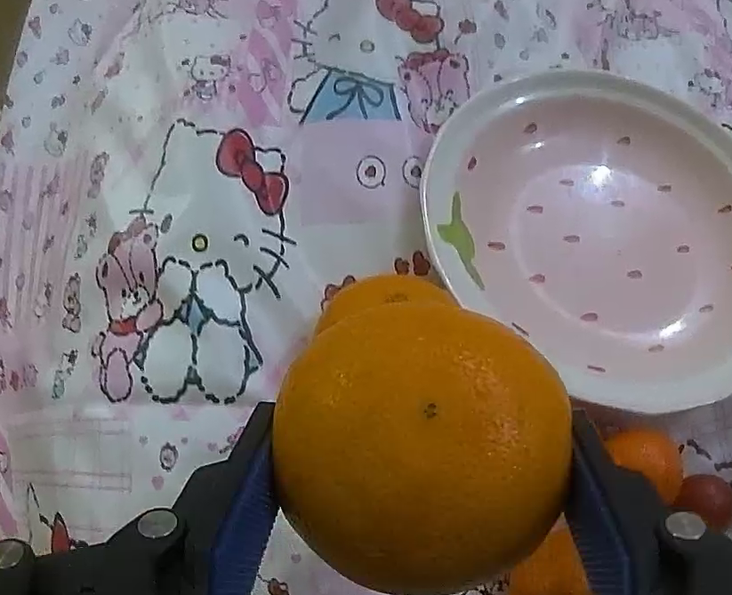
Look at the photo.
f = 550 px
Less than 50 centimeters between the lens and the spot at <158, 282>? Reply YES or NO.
YES
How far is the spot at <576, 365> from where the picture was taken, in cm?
The camera is 22 centimeters from the spot at <576, 365>.
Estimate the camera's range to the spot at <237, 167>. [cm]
Depth: 25 centimeters.
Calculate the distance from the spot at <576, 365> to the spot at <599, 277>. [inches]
~2 inches
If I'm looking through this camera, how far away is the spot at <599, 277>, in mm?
Approximately 253 millimeters.
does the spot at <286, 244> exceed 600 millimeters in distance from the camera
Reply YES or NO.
NO
